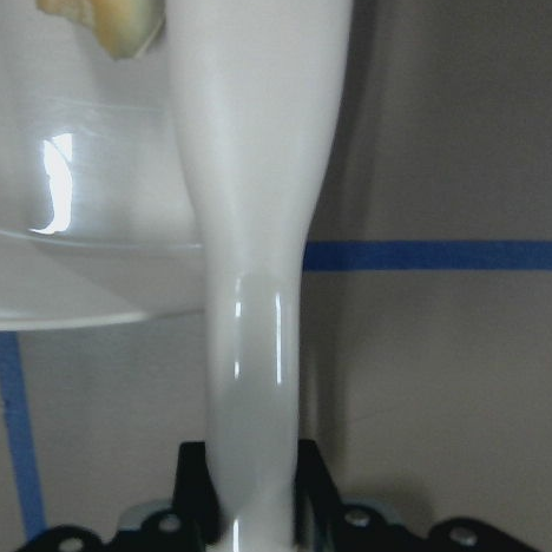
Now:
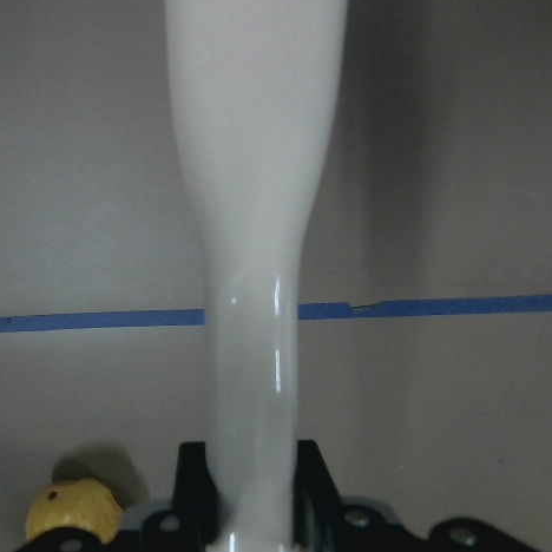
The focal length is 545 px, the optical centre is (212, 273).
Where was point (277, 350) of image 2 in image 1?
moved
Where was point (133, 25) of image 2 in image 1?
out of view
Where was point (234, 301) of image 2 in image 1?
moved
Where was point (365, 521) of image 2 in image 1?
on the gripper
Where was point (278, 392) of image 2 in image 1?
moved
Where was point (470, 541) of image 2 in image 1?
on the gripper
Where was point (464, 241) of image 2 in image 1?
out of view
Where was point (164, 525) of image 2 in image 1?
on the gripper
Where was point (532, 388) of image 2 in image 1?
out of view
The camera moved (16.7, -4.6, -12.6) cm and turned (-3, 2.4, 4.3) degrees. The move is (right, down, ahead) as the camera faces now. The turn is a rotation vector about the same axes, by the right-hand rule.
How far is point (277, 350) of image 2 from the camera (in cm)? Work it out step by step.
In image 1: it moved, so can't triangulate
Depth by eye ≈ 13.4 cm
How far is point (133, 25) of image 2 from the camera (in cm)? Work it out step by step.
In image 1: out of view, so can't triangulate
Depth by eye ≈ 24.7 cm
